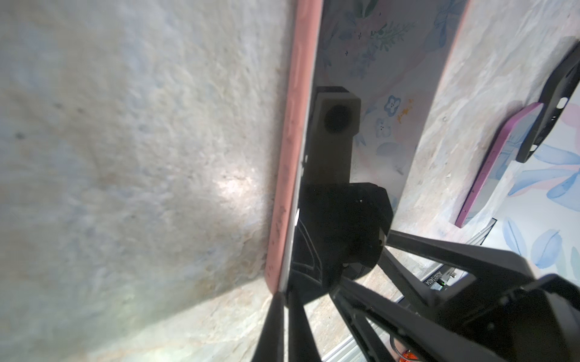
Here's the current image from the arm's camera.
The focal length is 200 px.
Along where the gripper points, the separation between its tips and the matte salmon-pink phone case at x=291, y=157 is 0.010 m.
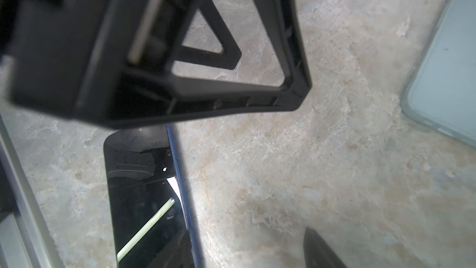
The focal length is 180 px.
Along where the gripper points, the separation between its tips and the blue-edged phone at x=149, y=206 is 0.063 m.
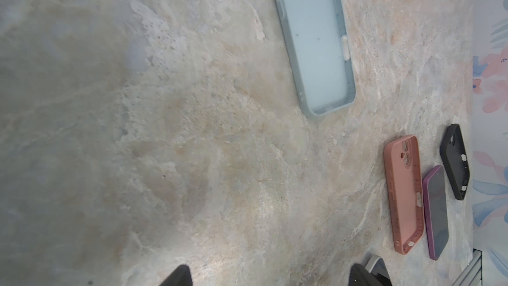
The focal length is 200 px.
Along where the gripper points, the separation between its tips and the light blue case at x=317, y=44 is 0.155 m.
